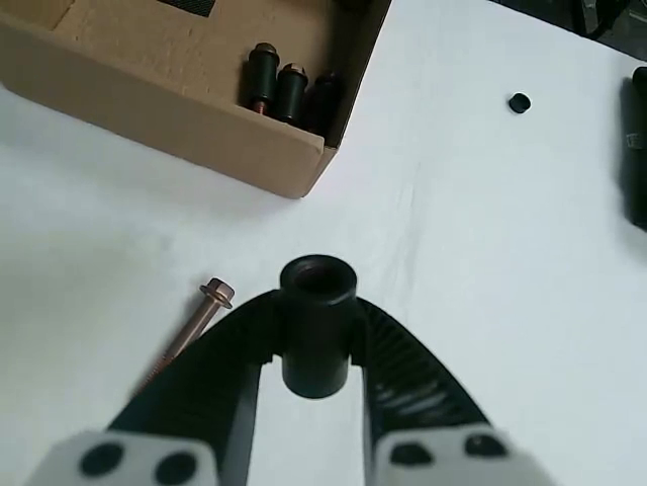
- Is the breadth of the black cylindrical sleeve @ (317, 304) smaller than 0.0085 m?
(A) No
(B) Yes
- (A)
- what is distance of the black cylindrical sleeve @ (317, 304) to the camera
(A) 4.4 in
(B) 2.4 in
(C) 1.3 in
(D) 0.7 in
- (A)
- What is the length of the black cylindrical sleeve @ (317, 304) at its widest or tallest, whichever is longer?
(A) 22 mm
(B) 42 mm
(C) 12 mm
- (B)
